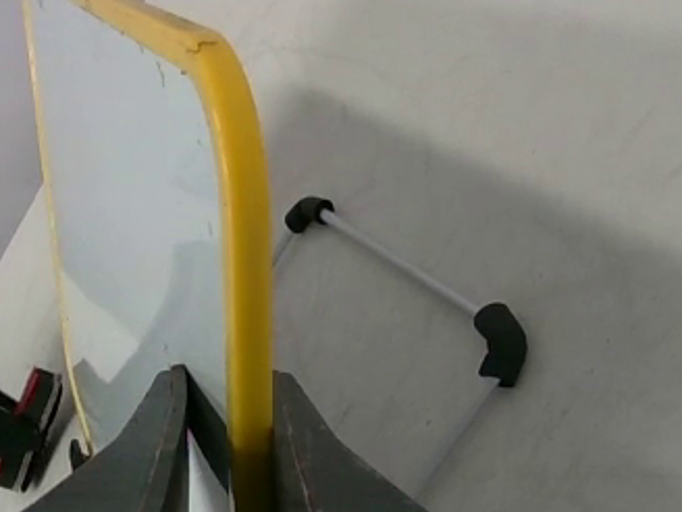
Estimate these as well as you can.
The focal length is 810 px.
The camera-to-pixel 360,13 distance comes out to 420 mm.
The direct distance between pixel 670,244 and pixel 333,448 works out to 150 mm.
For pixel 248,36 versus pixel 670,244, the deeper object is pixel 248,36.
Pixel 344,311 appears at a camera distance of 316 mm.
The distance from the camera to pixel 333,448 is 104 mm.
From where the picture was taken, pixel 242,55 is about 521 mm away.
